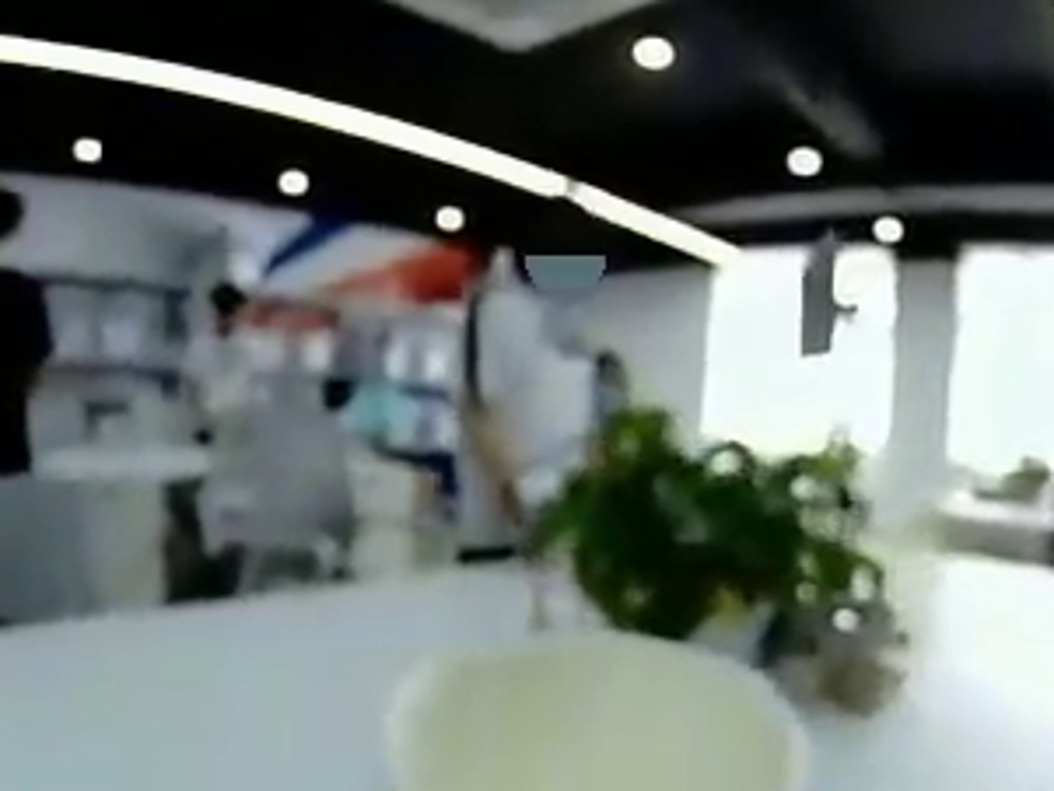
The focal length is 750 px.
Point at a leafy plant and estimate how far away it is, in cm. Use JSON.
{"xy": [677, 540], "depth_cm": 69.6}
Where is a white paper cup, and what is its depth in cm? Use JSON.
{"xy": [600, 785], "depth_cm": 12.1}
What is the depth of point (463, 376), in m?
1.590
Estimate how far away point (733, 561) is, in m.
0.723
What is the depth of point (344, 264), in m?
5.634
